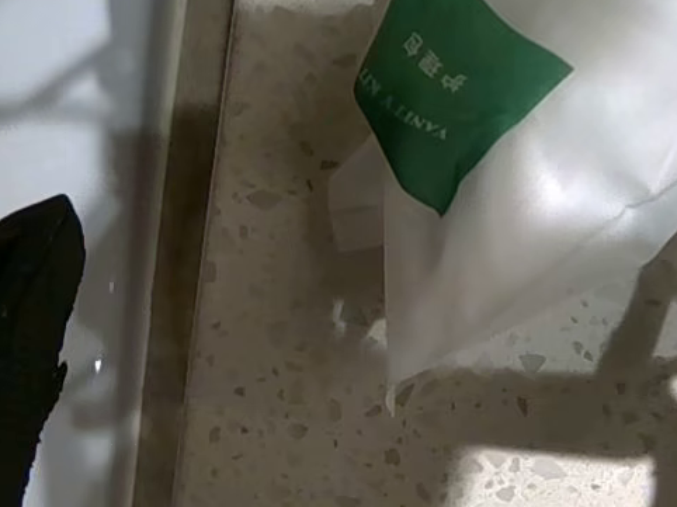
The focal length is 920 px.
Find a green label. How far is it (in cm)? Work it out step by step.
Location: (454, 76)
Opposite edges: (379, 141), (494, 12)
Span in the image = sqrt((494 - 379)^2 + (141 - 12)^2) = 173 px
True span: about 2.2 cm
Distance = focal length * true span / span in the image = 920 * 2.2 / 173 = 11.7 cm
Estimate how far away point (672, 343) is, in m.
0.15
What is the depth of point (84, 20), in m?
0.38
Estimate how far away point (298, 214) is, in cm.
15.4
